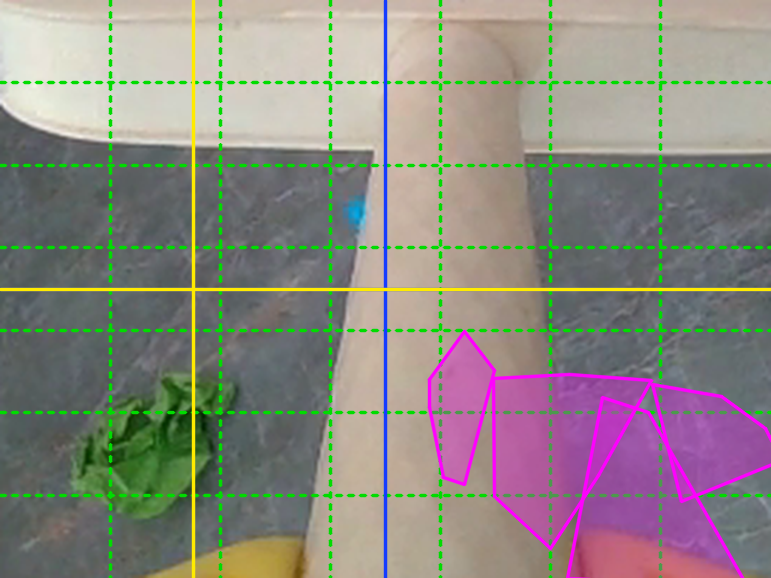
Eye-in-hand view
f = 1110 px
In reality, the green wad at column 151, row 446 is 58mm wide.
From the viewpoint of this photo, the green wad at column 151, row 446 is 420mm away.
